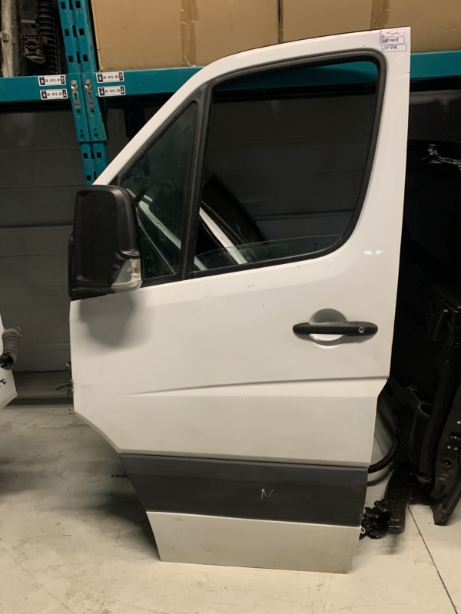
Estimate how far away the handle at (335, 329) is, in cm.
131.6
